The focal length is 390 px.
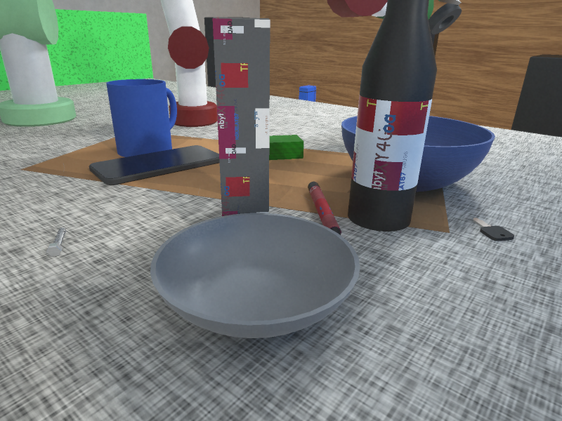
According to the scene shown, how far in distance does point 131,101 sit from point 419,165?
1.221 ft

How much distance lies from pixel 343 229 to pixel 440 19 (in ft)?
1.964

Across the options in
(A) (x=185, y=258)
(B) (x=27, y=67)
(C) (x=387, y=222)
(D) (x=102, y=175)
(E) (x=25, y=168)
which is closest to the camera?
(A) (x=185, y=258)

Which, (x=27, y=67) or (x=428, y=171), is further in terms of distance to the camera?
(x=27, y=67)

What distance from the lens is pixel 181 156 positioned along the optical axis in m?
0.525

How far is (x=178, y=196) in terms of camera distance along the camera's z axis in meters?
0.422

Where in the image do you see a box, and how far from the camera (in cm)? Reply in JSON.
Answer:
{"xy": [243, 112], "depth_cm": 27.9}

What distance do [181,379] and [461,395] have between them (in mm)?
142

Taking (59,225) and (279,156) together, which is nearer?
(59,225)

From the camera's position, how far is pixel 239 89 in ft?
0.893

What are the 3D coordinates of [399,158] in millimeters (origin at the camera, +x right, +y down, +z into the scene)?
(99, -43, 328)

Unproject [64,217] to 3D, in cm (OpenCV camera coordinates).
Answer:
(-20.4, 0.7, 37.1)

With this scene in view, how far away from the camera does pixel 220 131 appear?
28.3 centimetres

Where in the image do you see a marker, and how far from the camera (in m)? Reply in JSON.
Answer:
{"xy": [323, 208], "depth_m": 0.371}

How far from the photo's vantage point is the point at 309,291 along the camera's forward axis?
266 millimetres

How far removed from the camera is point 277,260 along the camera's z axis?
296 millimetres

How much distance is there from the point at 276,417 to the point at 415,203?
0.960ft

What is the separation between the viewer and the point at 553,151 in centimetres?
61.8

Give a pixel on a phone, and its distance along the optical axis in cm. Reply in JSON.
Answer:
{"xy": [153, 164], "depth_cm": 49.3}

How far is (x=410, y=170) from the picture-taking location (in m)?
0.336
